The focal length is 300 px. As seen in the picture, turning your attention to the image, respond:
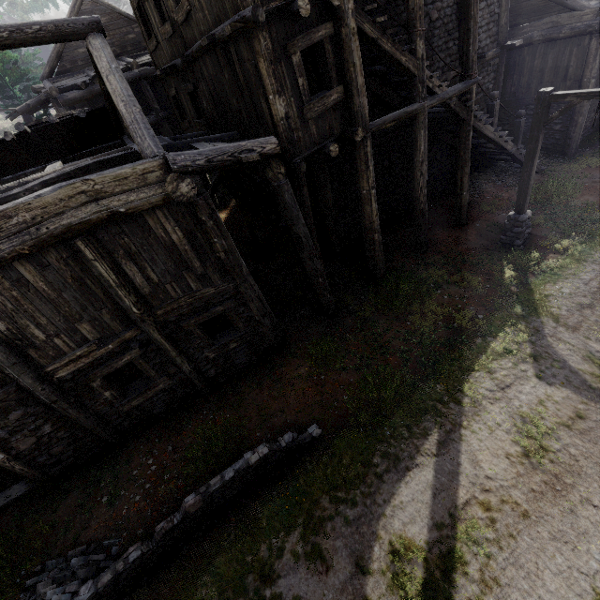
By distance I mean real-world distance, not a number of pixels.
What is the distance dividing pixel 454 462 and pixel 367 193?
722 cm

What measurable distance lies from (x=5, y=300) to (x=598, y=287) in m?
14.2

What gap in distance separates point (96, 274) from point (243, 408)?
457cm

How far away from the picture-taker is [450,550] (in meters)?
4.88

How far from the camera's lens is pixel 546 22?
13344 millimetres

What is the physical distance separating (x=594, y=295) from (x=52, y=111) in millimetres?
81892

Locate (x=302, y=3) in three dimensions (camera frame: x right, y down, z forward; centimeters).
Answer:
(5, -596, 602)

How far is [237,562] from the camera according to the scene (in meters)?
5.38

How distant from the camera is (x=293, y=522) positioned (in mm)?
5602

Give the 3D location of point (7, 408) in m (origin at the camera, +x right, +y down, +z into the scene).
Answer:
(-6.14, 2.28, 6.31)

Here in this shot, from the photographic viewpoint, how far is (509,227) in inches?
414

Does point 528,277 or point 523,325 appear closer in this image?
point 523,325

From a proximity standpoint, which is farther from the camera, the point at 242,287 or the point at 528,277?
the point at 528,277

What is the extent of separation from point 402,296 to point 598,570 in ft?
22.3

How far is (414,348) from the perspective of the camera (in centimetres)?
841

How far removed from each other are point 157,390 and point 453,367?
758 centimetres

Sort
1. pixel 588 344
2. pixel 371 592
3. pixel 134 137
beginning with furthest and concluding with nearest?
pixel 588 344 > pixel 134 137 > pixel 371 592

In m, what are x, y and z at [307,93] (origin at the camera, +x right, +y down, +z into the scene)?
(0.17, -4.90, 7.11)

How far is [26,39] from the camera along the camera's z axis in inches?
284

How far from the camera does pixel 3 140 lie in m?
9.57

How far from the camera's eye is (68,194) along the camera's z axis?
212 inches

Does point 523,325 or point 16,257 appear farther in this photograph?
point 523,325

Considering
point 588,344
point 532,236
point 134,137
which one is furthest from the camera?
point 532,236
